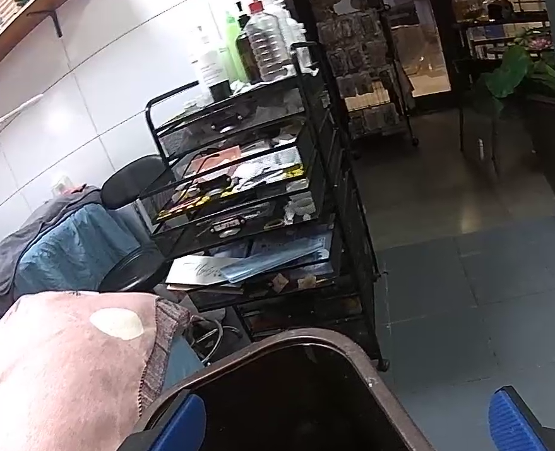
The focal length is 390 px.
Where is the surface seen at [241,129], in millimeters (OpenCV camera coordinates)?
(-75, -192, 763)

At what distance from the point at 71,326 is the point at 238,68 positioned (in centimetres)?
65.6

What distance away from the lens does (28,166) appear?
1.51 m

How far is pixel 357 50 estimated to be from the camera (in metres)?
2.96

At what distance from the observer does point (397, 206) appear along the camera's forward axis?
6.642 feet

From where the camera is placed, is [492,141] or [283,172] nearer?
[283,172]

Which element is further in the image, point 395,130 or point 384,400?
point 395,130

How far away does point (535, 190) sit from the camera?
1.66m

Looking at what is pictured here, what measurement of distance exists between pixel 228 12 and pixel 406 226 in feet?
4.29

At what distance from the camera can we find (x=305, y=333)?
1.027ft

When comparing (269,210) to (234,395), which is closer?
(234,395)

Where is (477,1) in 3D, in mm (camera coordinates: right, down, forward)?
(1872, -2421, 3148)

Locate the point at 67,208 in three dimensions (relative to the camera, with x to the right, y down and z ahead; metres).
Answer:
(-0.741, -0.087, 1.225)

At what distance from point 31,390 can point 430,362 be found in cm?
100.2

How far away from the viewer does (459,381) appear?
0.89 m

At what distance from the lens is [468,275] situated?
1269 mm

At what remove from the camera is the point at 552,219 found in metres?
1.37

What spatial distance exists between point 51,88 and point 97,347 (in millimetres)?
1404

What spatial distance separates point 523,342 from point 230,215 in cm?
87.0

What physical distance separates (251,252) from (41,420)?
0.62 metres

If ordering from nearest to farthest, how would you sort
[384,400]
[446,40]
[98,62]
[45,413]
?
1. [384,400]
2. [45,413]
3. [98,62]
4. [446,40]

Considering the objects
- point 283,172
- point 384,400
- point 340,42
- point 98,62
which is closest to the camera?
point 384,400

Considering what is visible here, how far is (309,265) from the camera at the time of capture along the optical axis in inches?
29.79
